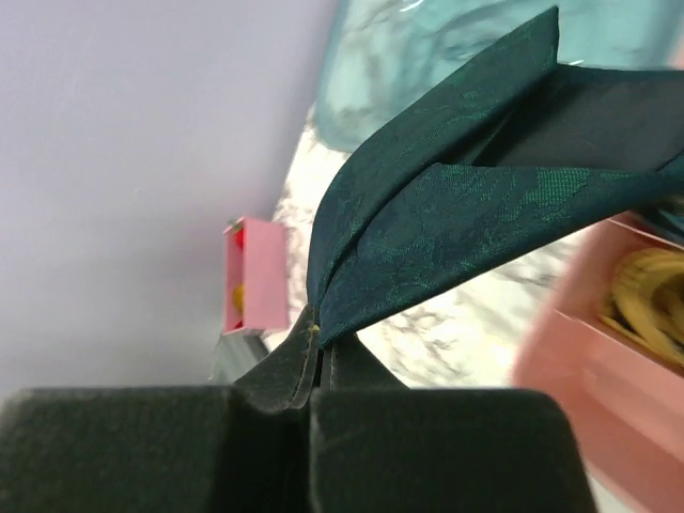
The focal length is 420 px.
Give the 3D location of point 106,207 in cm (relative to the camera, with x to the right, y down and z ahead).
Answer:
(-34.8, -7.4, 60.8)

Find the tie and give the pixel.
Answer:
(460,214)

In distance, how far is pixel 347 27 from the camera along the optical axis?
61.1cm

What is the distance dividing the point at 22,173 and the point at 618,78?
653 mm

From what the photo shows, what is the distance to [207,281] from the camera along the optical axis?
74.7cm

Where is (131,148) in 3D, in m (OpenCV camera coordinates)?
(-0.303, -0.157, 0.592)

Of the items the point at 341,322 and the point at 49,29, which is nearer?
the point at 341,322

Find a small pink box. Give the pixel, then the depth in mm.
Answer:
(254, 273), 611 mm

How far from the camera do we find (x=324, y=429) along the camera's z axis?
0.106 feet

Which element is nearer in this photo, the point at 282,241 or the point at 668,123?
the point at 668,123

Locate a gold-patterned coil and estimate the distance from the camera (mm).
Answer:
(641, 305), 223 mm

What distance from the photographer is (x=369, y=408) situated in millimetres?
33

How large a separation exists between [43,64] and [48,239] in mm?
231

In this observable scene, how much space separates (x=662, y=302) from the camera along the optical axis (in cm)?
21.8

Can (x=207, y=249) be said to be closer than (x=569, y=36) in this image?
No

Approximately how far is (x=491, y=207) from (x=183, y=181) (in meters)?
0.630

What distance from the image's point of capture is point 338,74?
61.5 cm

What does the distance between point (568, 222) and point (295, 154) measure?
63.2 centimetres

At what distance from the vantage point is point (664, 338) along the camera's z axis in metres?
0.213

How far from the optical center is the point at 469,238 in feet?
0.312
